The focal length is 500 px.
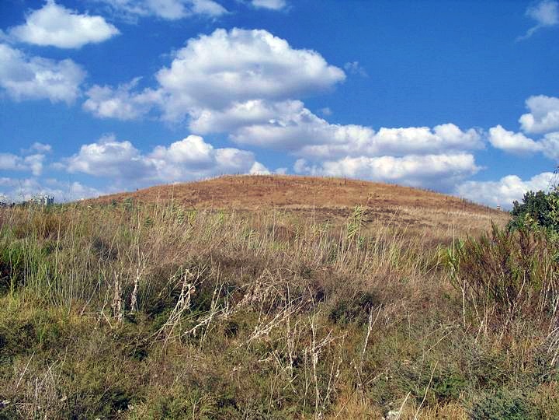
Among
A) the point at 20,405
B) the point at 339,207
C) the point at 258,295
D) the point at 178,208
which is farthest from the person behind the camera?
the point at 339,207

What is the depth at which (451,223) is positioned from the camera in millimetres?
24953

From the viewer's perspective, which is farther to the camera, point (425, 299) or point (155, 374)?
point (425, 299)

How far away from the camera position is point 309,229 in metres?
9.62

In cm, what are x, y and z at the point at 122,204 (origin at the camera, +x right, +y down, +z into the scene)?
(-354, -13, 1133)

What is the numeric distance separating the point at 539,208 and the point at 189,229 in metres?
8.99

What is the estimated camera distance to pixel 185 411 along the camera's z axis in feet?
12.5

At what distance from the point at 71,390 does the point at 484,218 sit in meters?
28.6

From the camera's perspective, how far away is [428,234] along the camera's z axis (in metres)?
16.6

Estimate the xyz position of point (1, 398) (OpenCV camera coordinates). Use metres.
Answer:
(-2.05, 1.39, 3.71)

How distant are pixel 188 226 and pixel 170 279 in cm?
274

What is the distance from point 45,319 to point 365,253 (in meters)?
5.47

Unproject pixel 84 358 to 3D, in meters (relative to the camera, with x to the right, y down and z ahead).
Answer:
(-1.73, 1.32, 4.45)

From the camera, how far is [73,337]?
15.5 ft

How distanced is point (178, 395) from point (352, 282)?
3.44m

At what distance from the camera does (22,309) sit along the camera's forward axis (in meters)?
5.14

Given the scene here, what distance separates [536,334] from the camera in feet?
15.9

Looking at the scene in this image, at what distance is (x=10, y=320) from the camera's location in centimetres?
480

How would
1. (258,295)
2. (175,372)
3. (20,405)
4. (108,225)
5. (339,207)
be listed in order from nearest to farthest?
(20,405) → (175,372) → (258,295) → (108,225) → (339,207)

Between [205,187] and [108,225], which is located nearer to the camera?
[108,225]

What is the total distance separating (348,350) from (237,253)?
2.79 metres

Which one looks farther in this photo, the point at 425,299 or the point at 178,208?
the point at 178,208

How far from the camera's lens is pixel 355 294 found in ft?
21.5
